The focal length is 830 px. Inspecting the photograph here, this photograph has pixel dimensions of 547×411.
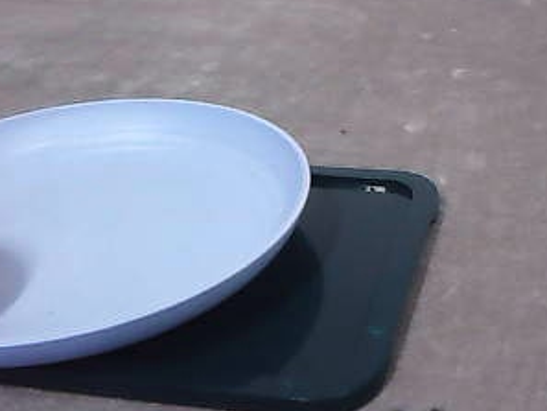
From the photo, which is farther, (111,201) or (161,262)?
(111,201)

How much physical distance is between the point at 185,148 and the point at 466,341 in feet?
0.632

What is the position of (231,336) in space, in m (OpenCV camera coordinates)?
(-0.016, 0.050, 0.326)

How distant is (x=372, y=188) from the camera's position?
0.411 m

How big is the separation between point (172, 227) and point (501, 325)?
0.508 feet

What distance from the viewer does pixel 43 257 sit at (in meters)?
0.379

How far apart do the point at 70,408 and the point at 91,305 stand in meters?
0.049

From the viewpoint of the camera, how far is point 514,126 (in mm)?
466

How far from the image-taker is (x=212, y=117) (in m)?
0.439

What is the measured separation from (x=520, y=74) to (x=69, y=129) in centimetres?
27.7

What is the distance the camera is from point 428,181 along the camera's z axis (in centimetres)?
40.5

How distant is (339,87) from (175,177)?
15.6 cm

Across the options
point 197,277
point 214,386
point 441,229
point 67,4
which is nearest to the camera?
point 214,386

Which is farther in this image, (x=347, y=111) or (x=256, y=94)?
(x=256, y=94)

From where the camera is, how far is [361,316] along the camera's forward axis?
0.327 metres

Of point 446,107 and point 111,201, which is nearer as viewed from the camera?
point 111,201

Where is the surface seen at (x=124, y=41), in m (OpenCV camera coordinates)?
(-0.105, -0.118, 0.636)

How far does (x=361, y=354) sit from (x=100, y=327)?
0.297ft

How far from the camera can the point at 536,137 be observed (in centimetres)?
45.2

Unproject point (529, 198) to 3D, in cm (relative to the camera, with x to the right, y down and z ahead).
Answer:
(12.5, -0.4, 39.8)

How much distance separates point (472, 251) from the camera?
363 mm

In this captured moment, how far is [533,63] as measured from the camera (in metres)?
0.542

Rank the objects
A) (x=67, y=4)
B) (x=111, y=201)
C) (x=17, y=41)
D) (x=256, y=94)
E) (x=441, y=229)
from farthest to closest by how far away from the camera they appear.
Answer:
(x=67, y=4), (x=17, y=41), (x=256, y=94), (x=111, y=201), (x=441, y=229)
